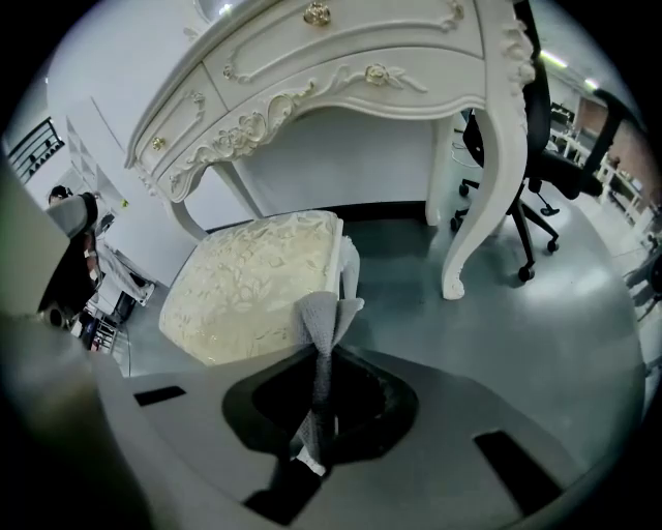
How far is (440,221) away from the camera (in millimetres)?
650

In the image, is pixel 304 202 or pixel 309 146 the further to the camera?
pixel 304 202

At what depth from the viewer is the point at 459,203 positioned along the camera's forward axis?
695 millimetres

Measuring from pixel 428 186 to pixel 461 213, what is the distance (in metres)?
0.228

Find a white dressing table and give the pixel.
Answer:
(340, 72)

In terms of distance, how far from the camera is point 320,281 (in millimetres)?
168

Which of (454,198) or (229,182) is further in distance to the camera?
(454,198)

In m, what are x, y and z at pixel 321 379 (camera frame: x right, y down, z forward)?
(-0.005, 0.077, 0.094)

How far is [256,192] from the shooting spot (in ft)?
2.627

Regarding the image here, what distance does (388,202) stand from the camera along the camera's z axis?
700mm

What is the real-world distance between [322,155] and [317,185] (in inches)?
6.05

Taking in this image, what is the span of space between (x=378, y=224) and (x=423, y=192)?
270 millimetres

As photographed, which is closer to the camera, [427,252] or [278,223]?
[278,223]

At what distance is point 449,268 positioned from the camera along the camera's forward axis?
38.9 centimetres

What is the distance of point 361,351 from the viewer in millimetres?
94

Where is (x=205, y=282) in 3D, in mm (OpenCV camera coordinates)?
(-191, 23, 204)

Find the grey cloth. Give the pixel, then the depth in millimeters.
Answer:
[323, 316], 110 millimeters

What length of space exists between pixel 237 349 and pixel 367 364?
0.127m

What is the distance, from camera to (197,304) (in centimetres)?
18.2
